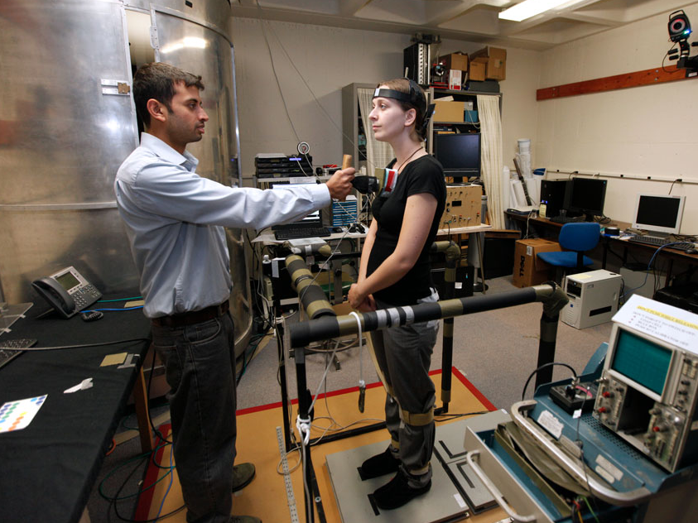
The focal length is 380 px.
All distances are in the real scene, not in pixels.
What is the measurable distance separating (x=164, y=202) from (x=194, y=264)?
0.24m

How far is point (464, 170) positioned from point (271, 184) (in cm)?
247

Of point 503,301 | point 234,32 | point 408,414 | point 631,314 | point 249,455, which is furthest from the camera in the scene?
point 234,32

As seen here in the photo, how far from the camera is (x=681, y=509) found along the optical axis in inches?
39.5

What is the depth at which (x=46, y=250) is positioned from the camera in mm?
2119

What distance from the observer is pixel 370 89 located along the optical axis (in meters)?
4.13

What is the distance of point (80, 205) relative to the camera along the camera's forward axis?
6.88 ft

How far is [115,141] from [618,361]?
2435mm

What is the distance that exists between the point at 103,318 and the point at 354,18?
378 cm

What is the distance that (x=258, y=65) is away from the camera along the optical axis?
4.00 metres

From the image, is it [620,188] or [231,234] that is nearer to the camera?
[231,234]

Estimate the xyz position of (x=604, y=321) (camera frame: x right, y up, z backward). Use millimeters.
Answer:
(2439, -574, -3678)

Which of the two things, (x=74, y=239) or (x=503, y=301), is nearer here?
(x=503, y=301)

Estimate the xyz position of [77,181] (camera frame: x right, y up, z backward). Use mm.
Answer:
(-1468, 432, -2074)

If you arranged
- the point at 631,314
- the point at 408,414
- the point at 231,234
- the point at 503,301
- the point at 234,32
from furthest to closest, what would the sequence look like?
the point at 234,32 → the point at 231,234 → the point at 408,414 → the point at 503,301 → the point at 631,314

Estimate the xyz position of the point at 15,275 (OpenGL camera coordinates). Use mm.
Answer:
(-1858, -81, -2137)

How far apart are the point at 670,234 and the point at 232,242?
4.05 meters

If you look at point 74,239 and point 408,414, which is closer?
point 408,414

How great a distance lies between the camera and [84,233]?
215 cm

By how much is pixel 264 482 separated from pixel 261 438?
32cm

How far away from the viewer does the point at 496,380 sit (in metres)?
2.74

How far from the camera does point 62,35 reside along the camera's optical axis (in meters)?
1.91

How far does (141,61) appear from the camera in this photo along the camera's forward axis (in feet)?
8.00
